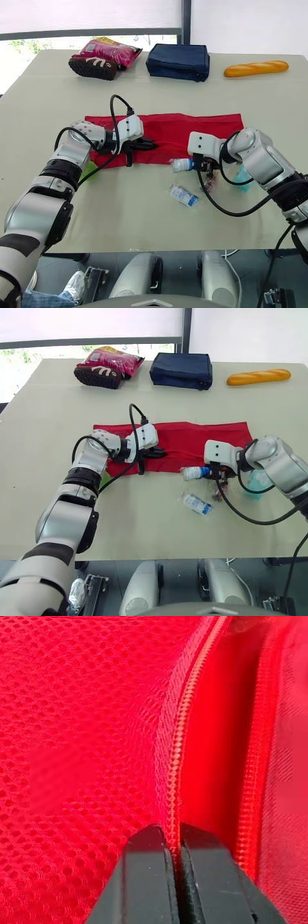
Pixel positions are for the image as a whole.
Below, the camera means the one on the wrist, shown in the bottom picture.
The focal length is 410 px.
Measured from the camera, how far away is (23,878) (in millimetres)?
101

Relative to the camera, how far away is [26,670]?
0.467 ft

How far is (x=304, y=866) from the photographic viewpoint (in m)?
0.106

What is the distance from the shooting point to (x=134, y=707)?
132 mm

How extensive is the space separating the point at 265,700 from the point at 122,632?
0.184 ft

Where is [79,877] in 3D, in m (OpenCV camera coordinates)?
(-0.019, 0.028, 0.102)

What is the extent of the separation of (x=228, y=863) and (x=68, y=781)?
0.208 ft

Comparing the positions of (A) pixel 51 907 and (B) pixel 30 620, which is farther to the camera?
(B) pixel 30 620

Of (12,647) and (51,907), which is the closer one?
(51,907)

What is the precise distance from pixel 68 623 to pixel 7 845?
0.287 feet

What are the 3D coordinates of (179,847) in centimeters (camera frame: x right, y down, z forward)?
(0.5, 1.6, 8.1)

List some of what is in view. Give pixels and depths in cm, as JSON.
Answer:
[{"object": "zip", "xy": [182, 725], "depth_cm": 10.1}]

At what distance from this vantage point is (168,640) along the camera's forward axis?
0.144 metres

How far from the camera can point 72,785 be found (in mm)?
120

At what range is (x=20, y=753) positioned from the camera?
0.410 ft

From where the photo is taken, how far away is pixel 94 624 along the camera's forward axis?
151 mm

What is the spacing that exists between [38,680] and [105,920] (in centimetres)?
10.0
